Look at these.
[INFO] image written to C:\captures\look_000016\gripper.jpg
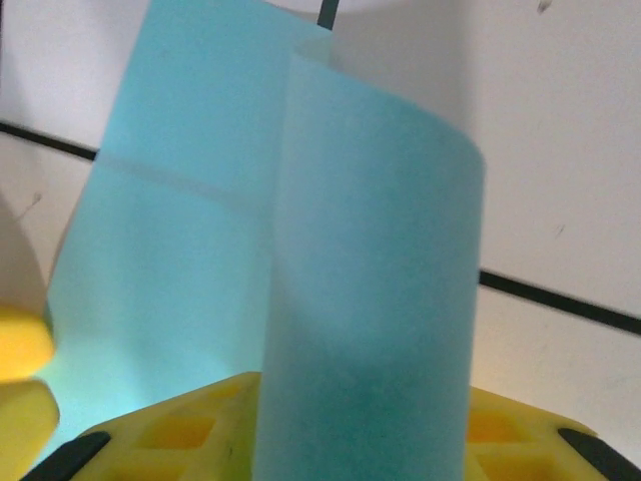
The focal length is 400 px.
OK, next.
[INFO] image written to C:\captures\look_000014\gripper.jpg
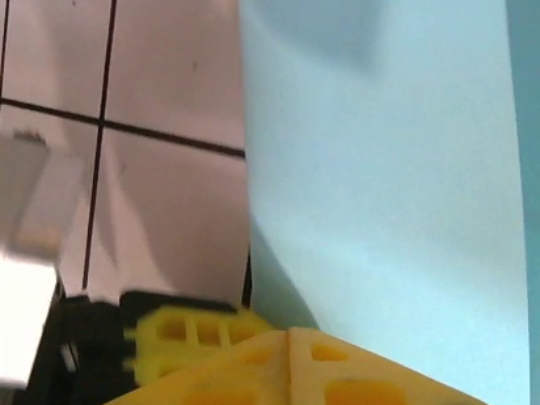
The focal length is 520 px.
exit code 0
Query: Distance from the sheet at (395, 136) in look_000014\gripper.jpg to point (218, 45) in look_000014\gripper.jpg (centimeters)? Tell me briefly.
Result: Straight line: 8.6 centimeters.
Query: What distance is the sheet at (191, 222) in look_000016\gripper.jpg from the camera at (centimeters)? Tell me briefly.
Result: Looks like 10.9 centimeters.
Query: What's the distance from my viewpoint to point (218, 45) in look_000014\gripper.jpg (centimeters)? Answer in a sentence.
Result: It's 19.8 centimeters away.
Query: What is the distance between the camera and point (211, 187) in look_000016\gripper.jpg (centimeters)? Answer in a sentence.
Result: It's 10.5 centimeters away.
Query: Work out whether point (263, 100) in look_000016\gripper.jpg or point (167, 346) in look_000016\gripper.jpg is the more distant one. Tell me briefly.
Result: Farther: point (167, 346) in look_000016\gripper.jpg
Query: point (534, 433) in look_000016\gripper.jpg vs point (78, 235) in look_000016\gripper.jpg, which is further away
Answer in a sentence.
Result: Point (78, 235) in look_000016\gripper.jpg lies farther out.
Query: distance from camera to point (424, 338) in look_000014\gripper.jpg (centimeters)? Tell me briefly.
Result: About 15.5 centimeters.
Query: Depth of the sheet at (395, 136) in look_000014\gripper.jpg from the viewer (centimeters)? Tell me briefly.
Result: Approximately 14.9 centimeters.
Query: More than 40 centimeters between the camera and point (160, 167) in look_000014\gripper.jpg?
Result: Nope
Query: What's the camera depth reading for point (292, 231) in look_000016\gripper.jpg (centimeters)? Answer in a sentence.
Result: It's about 9.9 centimeters away.
